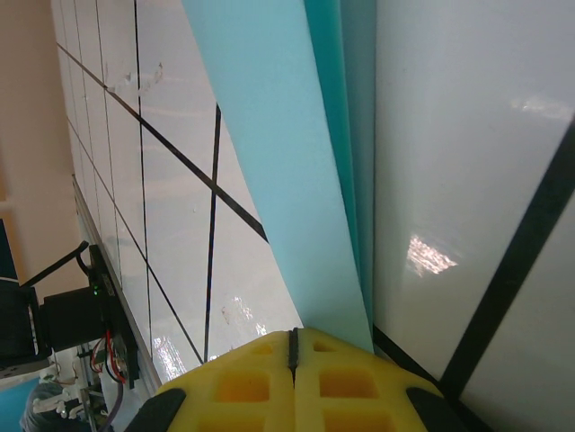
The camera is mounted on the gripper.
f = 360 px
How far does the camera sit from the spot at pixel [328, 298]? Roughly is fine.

Somewhere near 3 in.

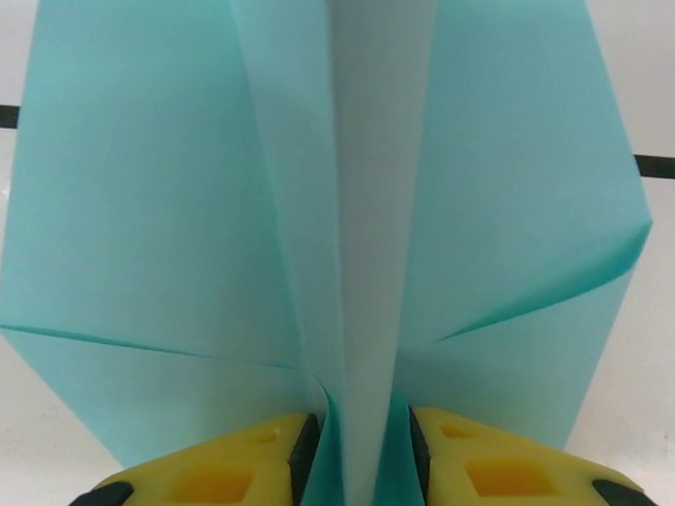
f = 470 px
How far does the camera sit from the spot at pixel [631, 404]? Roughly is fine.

Somewhere near 4 in.

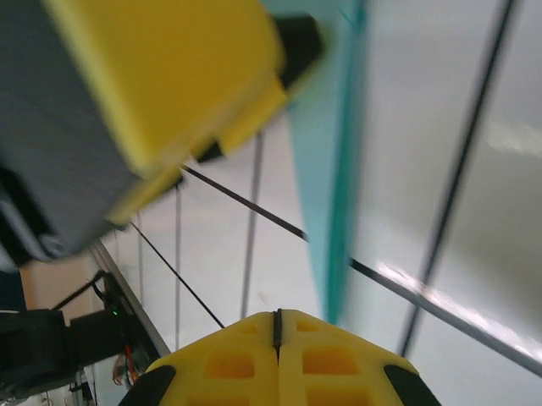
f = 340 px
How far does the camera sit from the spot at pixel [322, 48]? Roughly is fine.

Somewhere near 5 in.

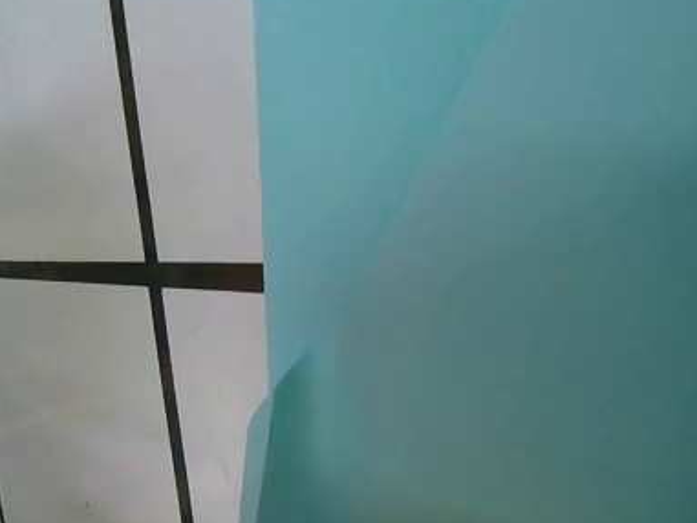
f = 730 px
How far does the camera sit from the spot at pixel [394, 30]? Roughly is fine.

Somewhere near 3 in.

